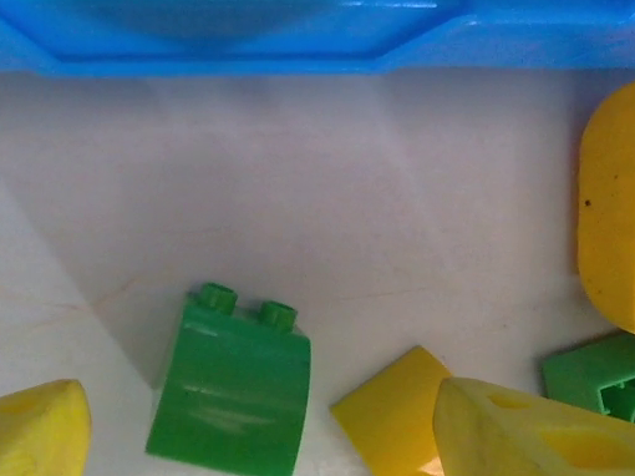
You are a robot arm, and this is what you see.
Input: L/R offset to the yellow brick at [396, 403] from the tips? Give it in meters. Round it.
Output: 0.04 m to the right.
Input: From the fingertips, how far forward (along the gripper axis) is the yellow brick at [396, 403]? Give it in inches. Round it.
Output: Roughly 1 in.
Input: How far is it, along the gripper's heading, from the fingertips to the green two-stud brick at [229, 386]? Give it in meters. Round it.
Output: Roughly 0.01 m.
